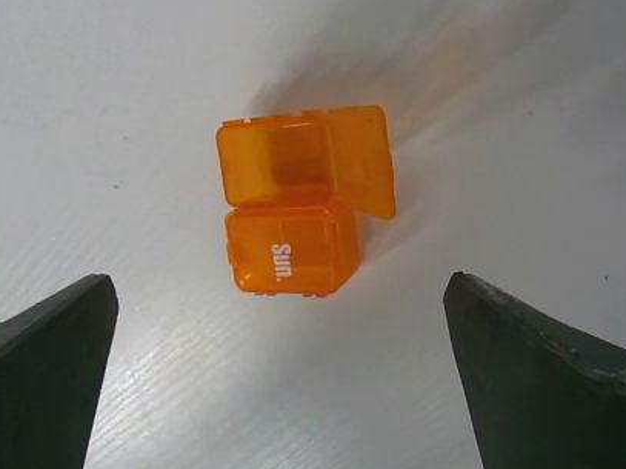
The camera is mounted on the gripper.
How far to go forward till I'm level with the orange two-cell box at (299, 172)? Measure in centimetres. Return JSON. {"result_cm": 5.0}
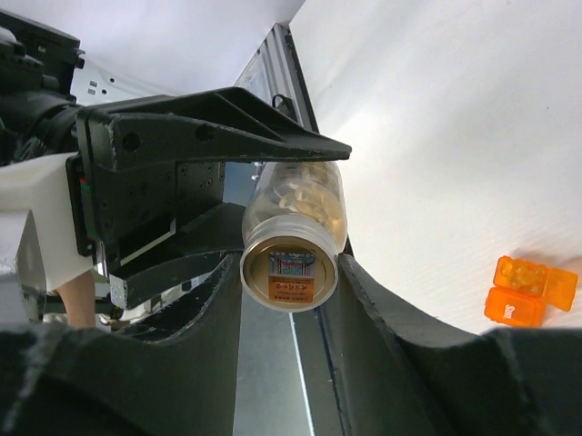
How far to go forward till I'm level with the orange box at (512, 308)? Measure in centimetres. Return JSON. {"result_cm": 5.0}
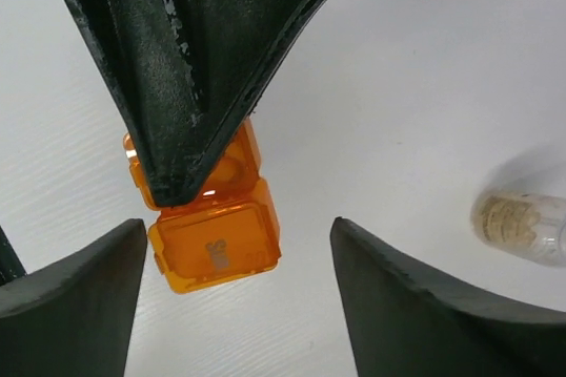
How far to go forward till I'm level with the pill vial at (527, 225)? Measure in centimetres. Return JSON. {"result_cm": 7.9}
